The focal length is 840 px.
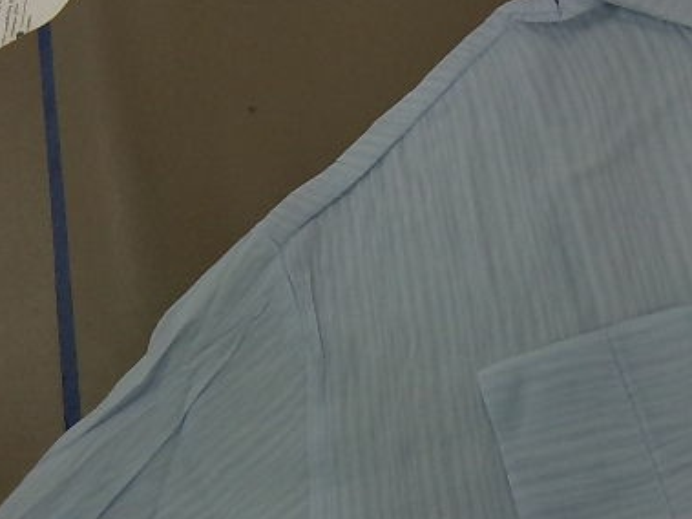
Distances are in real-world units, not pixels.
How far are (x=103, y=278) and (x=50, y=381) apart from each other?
56 millimetres

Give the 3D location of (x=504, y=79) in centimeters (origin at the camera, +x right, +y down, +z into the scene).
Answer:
(6.5, -7.4, 35.0)

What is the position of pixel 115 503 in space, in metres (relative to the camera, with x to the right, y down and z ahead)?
(-0.102, 0.108, 0.371)

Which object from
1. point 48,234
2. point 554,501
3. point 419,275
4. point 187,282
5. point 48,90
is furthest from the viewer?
point 48,90

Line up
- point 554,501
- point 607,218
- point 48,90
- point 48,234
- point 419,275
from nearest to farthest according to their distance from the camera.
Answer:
1. point 554,501
2. point 607,218
3. point 419,275
4. point 48,234
5. point 48,90

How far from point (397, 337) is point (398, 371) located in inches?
0.55

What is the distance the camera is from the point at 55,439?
39.6 centimetres

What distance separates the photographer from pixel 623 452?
289 mm

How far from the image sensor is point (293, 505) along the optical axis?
336 millimetres

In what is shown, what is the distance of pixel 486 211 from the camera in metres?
0.337

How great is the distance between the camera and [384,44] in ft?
1.248

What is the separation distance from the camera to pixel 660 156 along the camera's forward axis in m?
0.314

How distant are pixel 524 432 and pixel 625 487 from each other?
3.8 cm

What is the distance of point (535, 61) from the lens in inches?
13.61

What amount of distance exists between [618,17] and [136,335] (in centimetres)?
25.0

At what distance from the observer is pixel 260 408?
354 millimetres

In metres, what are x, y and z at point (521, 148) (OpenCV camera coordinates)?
(0.070, -0.044, 0.338)

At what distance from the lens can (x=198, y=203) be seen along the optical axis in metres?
0.400

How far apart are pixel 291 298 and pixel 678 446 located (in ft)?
0.530

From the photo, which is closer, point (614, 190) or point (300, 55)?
point (614, 190)

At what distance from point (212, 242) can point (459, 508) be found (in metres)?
0.164

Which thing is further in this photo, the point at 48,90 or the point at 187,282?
the point at 48,90

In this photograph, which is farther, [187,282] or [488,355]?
[187,282]
